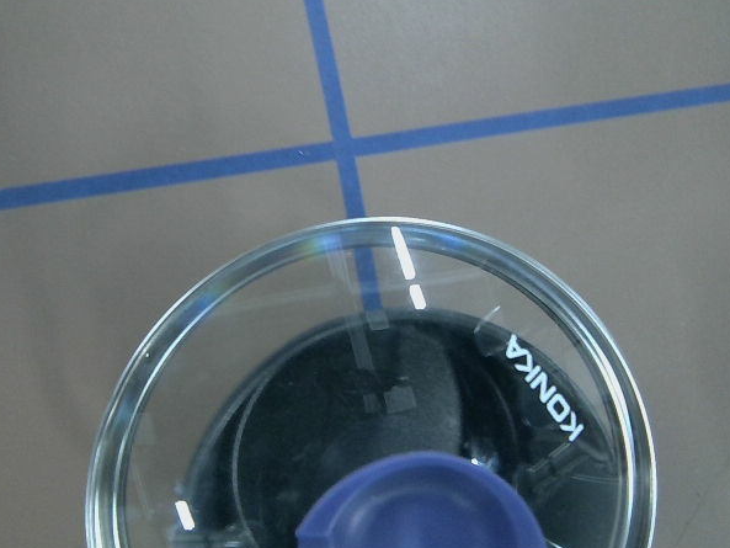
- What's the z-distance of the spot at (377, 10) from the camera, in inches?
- 12.0 inches
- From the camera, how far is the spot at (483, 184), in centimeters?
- 31.2 centimeters
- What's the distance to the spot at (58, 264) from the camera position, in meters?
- 0.284 meters
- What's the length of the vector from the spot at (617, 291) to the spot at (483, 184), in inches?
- 3.8 inches
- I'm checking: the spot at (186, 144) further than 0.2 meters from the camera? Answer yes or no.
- yes
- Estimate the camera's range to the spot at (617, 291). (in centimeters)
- 32.2 centimeters
